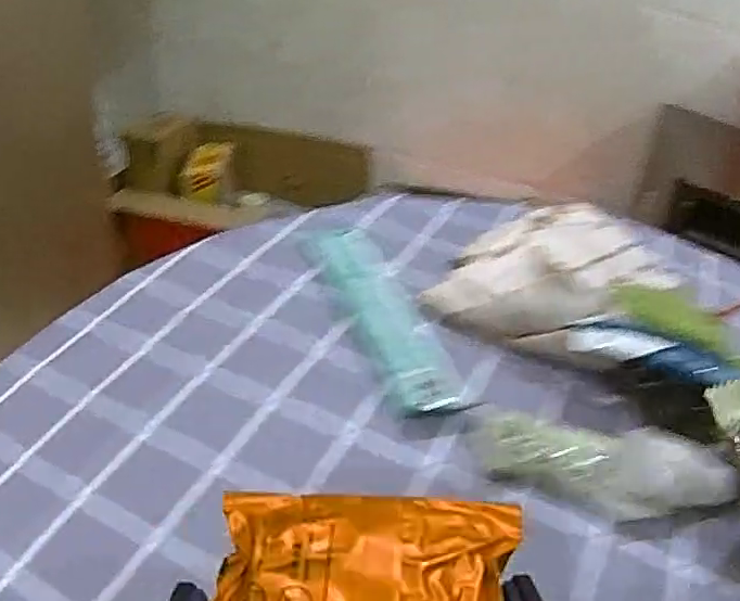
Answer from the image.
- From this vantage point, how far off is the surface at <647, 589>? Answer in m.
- I'd estimate 0.202m.
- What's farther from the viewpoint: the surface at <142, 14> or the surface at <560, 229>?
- The surface at <142, 14>, I'd say.
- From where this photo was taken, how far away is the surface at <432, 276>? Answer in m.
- Its depth is about 0.353m.
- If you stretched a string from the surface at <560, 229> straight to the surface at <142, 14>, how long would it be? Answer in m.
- approx 1.261m
